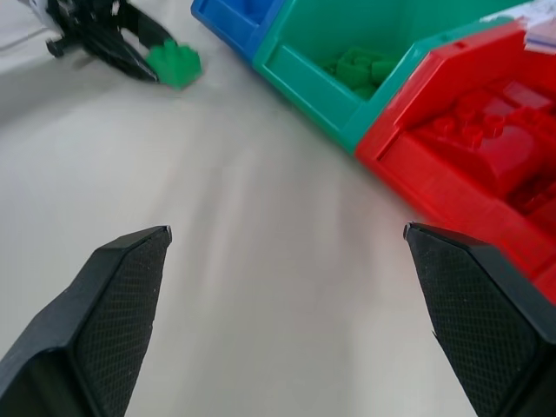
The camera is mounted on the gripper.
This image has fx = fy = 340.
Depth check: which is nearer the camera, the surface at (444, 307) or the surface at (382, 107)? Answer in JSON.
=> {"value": "surface at (444, 307)"}
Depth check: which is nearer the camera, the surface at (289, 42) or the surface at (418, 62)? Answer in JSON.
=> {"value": "surface at (418, 62)"}
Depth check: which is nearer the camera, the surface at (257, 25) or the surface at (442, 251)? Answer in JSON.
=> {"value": "surface at (442, 251)"}
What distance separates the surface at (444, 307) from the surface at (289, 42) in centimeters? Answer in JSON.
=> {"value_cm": 23.0}
